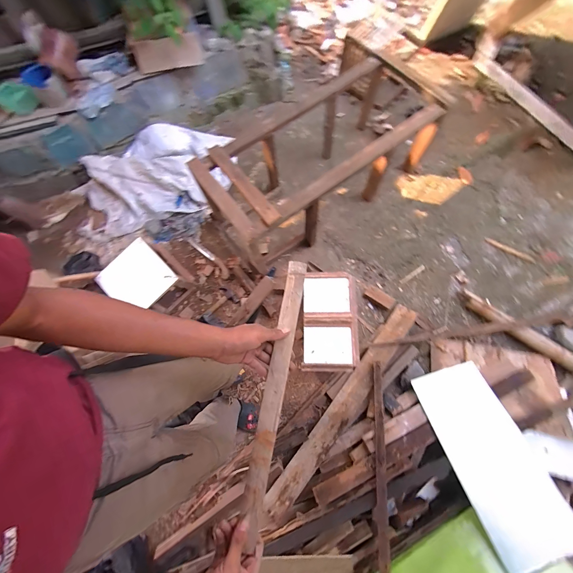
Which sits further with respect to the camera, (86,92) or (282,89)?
(282,89)

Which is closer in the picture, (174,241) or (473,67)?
(174,241)

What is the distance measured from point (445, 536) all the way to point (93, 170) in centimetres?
227.8

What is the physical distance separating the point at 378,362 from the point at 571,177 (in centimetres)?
155.3

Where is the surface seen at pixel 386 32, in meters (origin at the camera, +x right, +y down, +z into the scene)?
(0.574, -1.457, 1.570)

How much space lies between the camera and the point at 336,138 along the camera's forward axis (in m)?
1.63

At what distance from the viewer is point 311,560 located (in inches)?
37.63

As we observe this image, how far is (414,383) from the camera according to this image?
1167 millimetres

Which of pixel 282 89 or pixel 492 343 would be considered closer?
pixel 492 343

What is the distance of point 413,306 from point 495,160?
105.0cm

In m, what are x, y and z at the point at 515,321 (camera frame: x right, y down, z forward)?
(1.020, 0.157, 1.220)

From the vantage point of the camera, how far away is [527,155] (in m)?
1.58

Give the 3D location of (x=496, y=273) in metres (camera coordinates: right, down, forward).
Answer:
(1.064, -0.068, 1.387)

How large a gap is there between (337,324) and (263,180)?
954mm

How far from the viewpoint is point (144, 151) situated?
1575 millimetres

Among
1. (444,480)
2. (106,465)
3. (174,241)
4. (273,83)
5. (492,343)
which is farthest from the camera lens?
(273,83)

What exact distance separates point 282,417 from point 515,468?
86.6 centimetres

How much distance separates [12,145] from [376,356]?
206.9 centimetres

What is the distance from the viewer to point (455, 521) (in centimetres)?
99.0

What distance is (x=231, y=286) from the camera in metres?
1.40

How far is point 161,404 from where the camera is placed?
513 millimetres

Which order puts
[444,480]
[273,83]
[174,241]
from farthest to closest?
1. [273,83]
2. [174,241]
3. [444,480]

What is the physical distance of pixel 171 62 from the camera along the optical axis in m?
1.36
